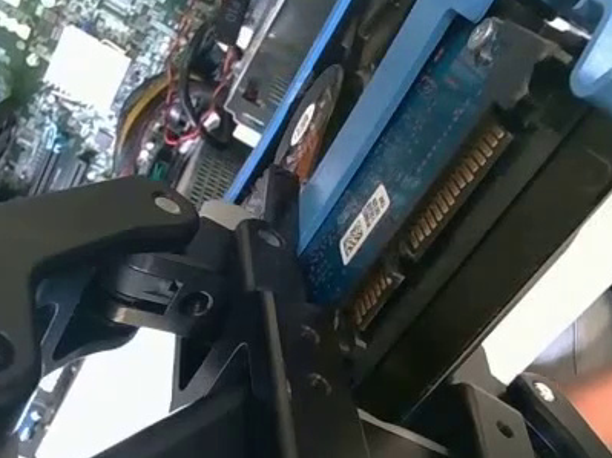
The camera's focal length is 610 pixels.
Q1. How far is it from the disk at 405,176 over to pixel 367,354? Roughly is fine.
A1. 3 cm

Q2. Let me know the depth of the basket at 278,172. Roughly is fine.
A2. I can't spot any basket.

